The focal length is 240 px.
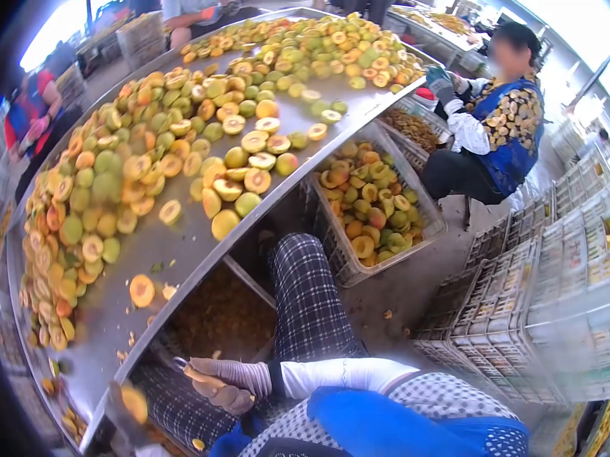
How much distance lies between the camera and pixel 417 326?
0.781 meters

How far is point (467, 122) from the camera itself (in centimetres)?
59.2

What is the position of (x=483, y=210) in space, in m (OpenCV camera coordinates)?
(0.998, -0.108, 1.038)

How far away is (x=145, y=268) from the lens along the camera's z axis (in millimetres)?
448

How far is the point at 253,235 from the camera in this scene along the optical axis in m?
0.843

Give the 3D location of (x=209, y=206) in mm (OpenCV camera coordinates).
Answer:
(-198, -45, 456)

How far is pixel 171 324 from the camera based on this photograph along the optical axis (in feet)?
2.049

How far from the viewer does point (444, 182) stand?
67.5 centimetres

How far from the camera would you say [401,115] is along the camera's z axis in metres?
0.992

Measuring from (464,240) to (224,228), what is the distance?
3.519ft

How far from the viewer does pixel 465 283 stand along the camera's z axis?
2.210 feet

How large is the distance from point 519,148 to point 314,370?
3.061 ft

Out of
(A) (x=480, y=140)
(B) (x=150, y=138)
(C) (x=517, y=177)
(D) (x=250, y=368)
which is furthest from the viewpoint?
(C) (x=517, y=177)

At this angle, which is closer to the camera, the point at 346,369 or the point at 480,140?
the point at 346,369

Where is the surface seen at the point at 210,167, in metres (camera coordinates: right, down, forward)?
(-0.218, -0.138, 0.493)

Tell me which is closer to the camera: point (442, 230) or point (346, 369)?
point (346, 369)

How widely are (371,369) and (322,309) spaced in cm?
14.5

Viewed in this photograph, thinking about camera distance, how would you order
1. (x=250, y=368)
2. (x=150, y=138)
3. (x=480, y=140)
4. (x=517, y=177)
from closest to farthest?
(x=250, y=368) → (x=150, y=138) → (x=480, y=140) → (x=517, y=177)

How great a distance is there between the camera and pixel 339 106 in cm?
64.5

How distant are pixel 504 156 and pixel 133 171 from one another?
3.761ft

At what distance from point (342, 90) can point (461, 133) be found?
49.0 cm

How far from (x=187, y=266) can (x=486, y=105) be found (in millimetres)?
1079

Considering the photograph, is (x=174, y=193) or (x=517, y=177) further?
(x=517, y=177)
